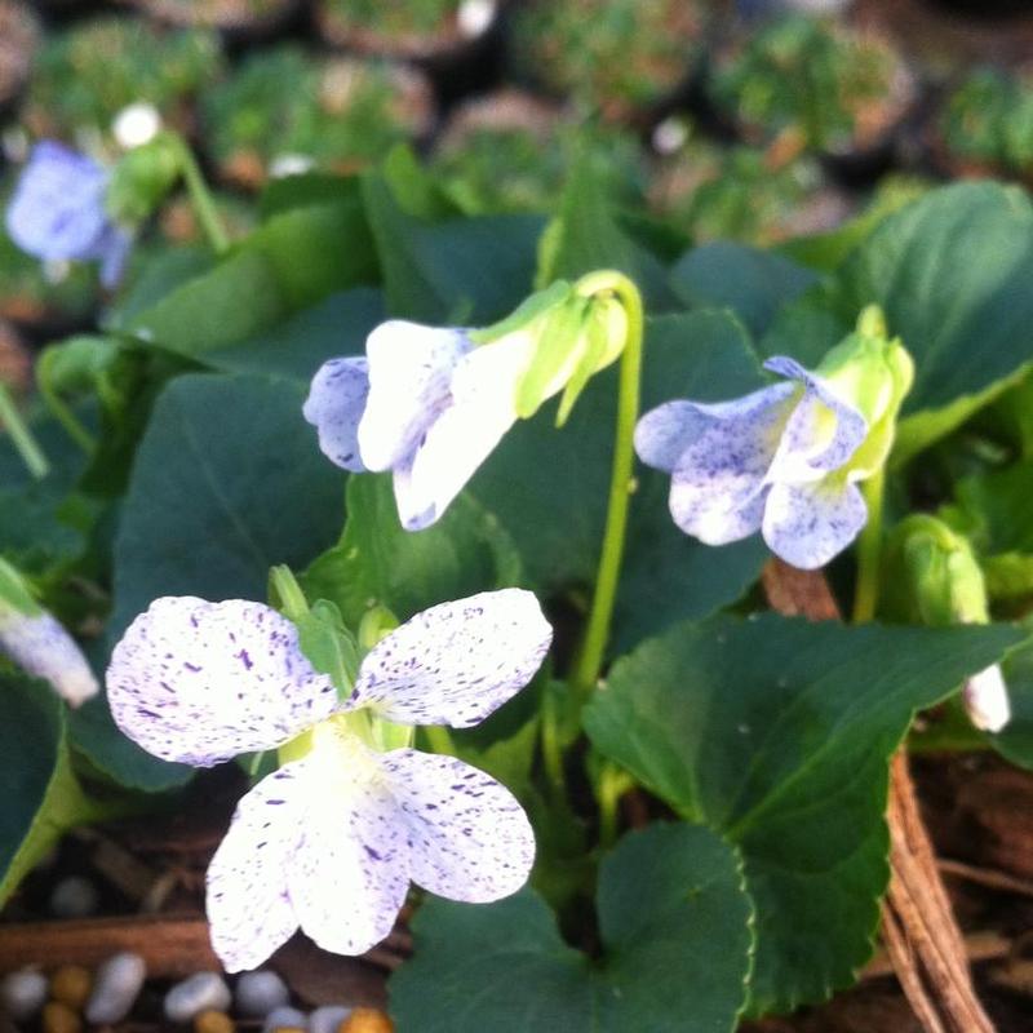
sensor-to-dark green leaf @ (787, 766) distance (centimetres):
18
the white speckled violet flower @ (336, 771) depth from viewpoint (centimetres):
15
the green flower stem @ (617, 477) vs the purple speckled petal @ (213, 681) nearer camera:
purple speckled petal
camera-to-point at (119, 886) distance (centimetres):
20
